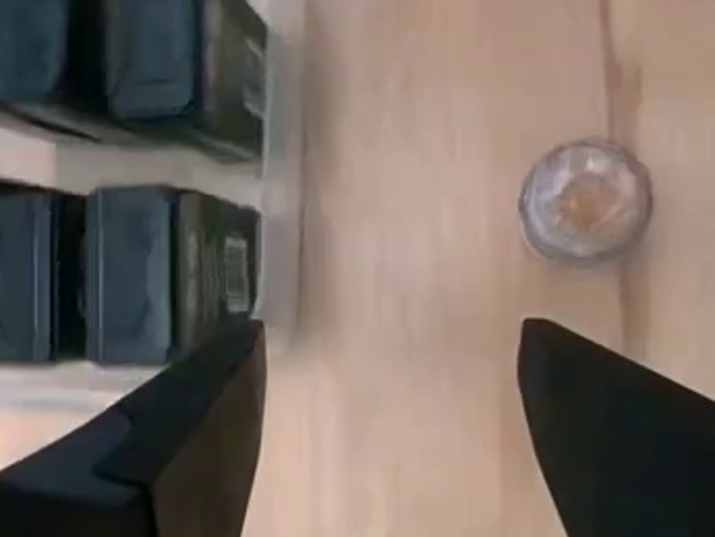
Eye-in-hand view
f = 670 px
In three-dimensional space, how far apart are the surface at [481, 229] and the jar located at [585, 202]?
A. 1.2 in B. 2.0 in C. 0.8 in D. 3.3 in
B

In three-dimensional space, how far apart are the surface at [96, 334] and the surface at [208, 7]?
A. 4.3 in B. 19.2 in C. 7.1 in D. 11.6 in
A

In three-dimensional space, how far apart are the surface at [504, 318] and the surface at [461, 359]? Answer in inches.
0.9 in

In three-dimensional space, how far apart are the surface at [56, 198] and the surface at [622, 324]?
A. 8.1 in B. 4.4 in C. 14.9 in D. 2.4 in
A

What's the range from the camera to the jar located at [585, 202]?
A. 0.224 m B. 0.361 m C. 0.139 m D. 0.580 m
A

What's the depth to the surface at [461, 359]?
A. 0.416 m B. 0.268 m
B

